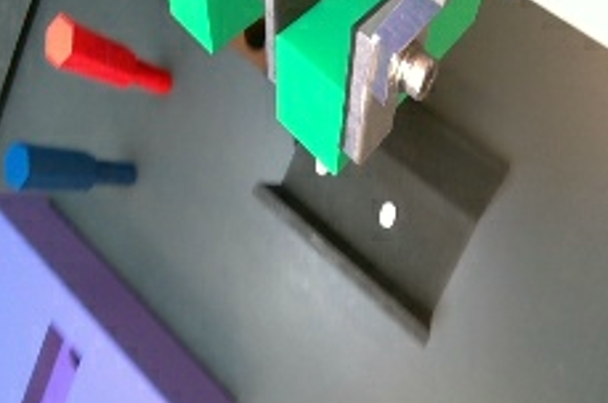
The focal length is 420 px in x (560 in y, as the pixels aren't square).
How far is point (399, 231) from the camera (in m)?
0.272
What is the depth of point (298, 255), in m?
0.300
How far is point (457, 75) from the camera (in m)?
0.269
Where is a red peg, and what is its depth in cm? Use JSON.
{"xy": [70, 46], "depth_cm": 23.9}
